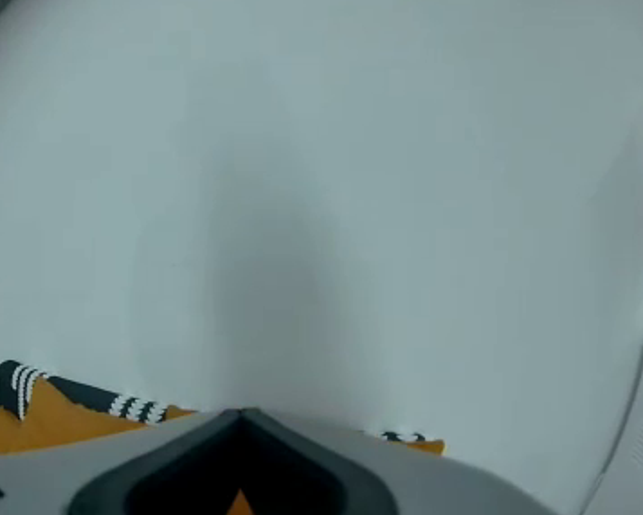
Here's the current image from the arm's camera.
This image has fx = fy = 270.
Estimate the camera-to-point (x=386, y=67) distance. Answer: around 20.7 inches
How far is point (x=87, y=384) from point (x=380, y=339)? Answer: around 33.0 inches
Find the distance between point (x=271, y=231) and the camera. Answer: around 21.8 inches
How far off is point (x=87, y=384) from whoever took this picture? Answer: around 22.1 inches
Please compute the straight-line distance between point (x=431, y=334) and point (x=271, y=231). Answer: around 14.9 inches
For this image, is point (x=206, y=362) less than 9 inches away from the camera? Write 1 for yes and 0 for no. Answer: 0
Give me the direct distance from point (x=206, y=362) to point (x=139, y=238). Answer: around 13.8 inches
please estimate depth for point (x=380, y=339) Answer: around 21.4 inches
